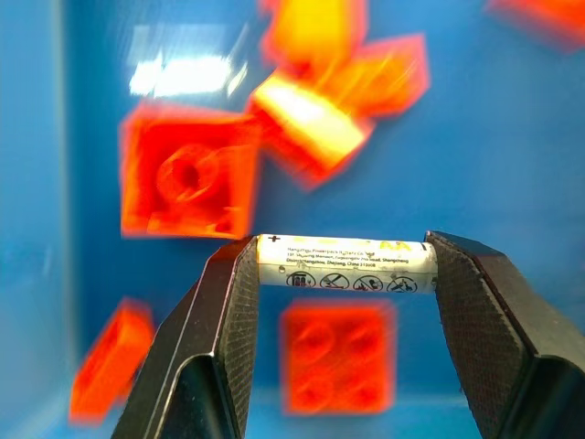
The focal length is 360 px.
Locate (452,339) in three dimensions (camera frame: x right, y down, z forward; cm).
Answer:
(3.9, 2.9, 8.5)

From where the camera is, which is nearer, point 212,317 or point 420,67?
point 212,317

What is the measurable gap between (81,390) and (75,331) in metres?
0.025

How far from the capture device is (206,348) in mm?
61

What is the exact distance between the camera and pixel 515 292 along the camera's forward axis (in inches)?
2.66

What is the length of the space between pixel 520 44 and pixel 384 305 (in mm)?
96

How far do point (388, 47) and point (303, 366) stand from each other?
4.04 inches

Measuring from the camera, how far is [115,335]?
0.105 meters

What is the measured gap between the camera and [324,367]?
0.106 metres

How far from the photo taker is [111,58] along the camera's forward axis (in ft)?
0.382

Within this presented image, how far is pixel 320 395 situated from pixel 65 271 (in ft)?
0.298

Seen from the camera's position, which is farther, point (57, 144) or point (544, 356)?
point (57, 144)

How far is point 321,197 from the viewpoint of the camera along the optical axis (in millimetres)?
117

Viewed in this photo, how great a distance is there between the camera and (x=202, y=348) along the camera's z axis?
61mm

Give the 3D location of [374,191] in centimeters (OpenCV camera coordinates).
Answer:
(2.8, -0.9, 11.8)

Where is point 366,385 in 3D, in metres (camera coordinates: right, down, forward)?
(0.023, 0.049, 0.107)

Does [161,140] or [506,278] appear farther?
[161,140]

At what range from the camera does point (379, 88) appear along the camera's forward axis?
0.351ft

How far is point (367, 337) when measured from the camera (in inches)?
4.13

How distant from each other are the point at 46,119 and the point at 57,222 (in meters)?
0.033
